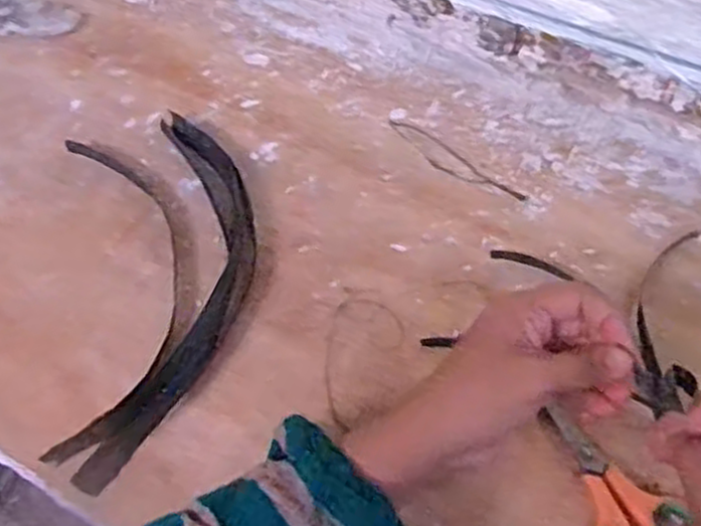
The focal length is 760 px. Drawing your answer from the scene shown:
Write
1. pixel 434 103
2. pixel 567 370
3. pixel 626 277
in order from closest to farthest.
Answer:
pixel 567 370, pixel 626 277, pixel 434 103

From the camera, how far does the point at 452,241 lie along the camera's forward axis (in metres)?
0.547

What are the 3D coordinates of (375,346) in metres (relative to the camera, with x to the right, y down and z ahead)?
(0.016, 0.054, 0.504)

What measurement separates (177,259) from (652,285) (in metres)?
0.332

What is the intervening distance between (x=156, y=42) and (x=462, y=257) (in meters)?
0.354

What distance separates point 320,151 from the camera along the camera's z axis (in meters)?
0.603

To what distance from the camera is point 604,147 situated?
601mm

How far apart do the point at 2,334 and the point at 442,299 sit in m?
0.298

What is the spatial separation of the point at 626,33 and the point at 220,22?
359 millimetres

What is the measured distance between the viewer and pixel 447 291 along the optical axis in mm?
526

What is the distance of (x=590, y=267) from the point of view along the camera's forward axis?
536mm

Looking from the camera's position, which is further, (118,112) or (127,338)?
(118,112)

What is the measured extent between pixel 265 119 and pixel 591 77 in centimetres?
28.0

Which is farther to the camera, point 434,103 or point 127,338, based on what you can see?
point 434,103

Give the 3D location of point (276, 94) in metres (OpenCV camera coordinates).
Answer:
(-0.064, -0.146, 0.641)

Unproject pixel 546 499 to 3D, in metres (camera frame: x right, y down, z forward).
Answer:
(0.111, 0.133, 0.445)

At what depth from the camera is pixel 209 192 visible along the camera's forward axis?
572 mm

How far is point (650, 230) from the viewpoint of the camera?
550mm

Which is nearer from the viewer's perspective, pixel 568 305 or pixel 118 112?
pixel 568 305

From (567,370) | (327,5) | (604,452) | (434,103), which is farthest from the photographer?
(327,5)

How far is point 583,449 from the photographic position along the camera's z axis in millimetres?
458

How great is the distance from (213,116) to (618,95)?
33.9 centimetres

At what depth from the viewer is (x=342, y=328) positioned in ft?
1.679
